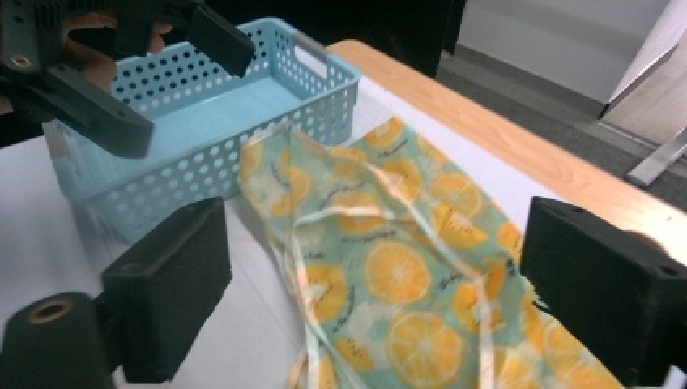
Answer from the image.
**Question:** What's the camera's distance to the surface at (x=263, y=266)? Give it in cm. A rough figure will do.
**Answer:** Looks like 32 centimetres.

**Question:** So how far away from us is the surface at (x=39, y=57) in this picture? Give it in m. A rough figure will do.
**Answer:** It's 0.13 metres away.

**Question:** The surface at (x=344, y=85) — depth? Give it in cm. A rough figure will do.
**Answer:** Maybe 37 centimetres.

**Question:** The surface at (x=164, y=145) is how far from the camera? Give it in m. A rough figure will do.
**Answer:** Somewhere near 0.43 metres.

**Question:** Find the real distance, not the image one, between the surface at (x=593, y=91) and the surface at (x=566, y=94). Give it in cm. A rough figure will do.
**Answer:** roughly 10 centimetres

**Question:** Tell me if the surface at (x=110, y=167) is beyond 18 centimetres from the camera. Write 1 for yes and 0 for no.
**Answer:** 1

